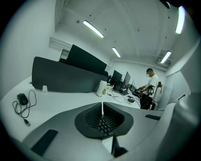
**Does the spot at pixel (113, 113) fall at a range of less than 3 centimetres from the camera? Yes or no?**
no

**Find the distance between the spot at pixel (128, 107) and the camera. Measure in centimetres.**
I'd estimate 7.2 centimetres.

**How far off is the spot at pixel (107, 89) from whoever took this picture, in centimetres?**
I'd say 97.0 centimetres.

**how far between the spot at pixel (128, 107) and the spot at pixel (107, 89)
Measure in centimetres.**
Best guess: 91.7 centimetres.

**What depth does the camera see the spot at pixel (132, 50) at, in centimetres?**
292.5 centimetres.

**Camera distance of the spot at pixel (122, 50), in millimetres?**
It's roughly 3420 millimetres from the lens.

